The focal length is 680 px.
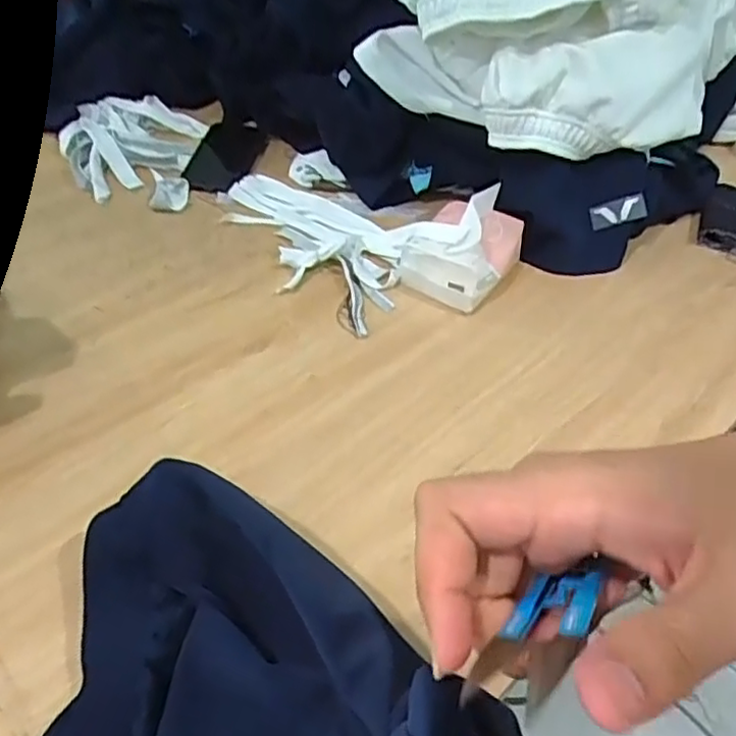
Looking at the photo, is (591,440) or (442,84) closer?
(591,440)

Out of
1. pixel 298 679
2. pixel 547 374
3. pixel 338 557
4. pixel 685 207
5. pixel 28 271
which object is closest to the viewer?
pixel 298 679

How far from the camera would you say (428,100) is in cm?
75.9

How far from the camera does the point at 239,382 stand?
2.017 ft

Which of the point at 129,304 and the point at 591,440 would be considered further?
the point at 129,304

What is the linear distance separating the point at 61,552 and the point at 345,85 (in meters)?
0.621

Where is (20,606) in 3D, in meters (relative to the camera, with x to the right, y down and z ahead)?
(-0.235, 0.161, 0.458)

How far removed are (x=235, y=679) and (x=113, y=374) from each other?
0.324 metres

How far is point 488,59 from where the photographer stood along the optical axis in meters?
0.727

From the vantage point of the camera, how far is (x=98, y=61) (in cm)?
94.4

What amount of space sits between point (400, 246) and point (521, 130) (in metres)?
0.177

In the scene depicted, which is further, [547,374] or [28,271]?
[28,271]

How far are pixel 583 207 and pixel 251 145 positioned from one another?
48.0cm

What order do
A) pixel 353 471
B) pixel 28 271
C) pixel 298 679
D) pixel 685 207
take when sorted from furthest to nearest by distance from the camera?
pixel 685 207 → pixel 28 271 → pixel 353 471 → pixel 298 679

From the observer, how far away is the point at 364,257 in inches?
29.42

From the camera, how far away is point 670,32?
29.48 inches

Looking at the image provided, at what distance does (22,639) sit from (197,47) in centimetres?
81.4

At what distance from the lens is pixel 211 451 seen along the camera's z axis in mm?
560

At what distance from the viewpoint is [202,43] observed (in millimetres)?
945

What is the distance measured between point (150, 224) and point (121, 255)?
0.060 meters

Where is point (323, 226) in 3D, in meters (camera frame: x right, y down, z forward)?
(-0.052, -0.165, 0.788)

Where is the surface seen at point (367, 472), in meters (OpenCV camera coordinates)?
(0.000, 0.086, 0.558)

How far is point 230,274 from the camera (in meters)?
0.728
